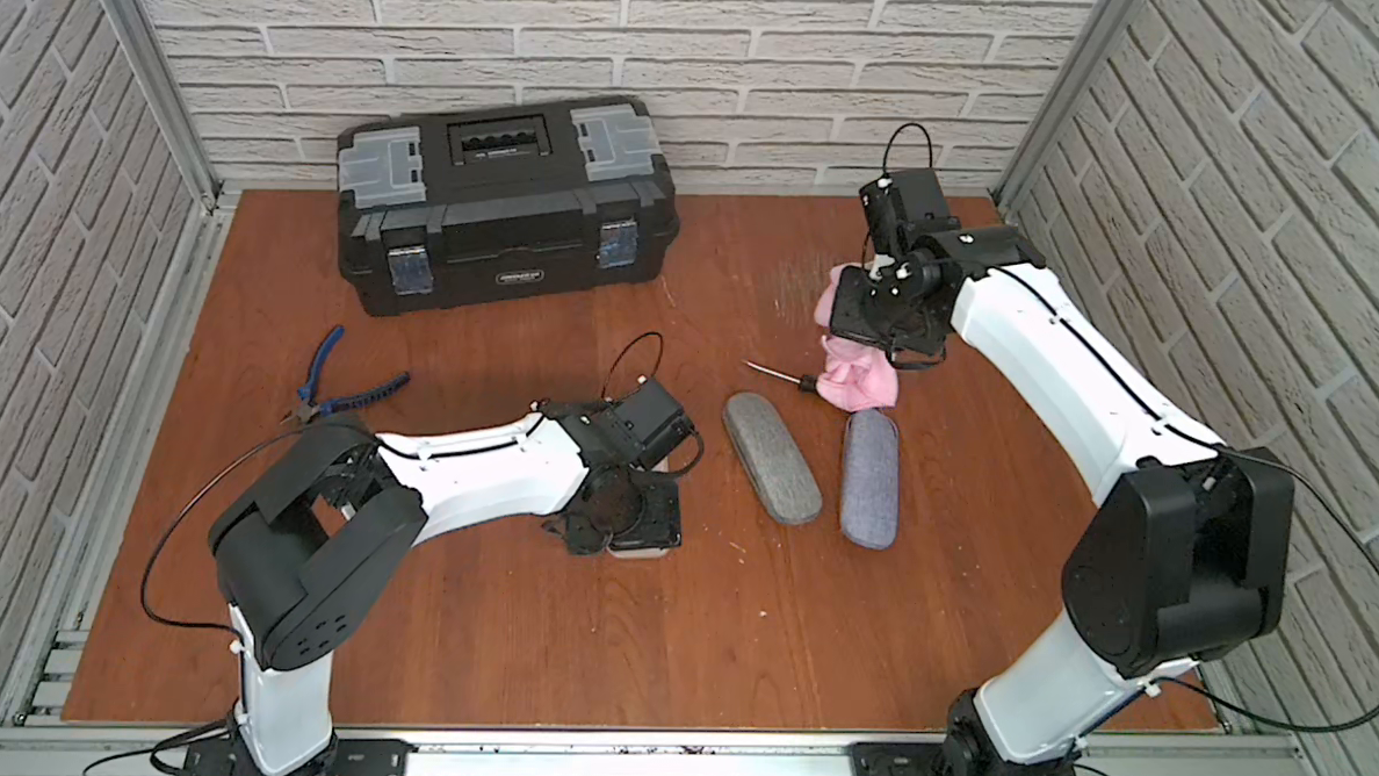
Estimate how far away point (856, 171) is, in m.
1.248
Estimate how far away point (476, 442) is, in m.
0.583
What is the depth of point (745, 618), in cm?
85.7
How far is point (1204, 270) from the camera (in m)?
0.886
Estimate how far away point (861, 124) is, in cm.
118.5
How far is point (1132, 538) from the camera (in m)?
0.458
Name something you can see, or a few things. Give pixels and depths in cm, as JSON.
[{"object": "black plastic toolbox", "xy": [498, 203], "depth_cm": 97.4}]
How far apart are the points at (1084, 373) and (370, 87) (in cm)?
90.7
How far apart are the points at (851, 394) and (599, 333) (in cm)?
32.6
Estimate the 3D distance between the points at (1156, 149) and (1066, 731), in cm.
67.7
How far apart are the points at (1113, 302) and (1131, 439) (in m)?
0.658
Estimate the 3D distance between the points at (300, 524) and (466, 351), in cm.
54.9
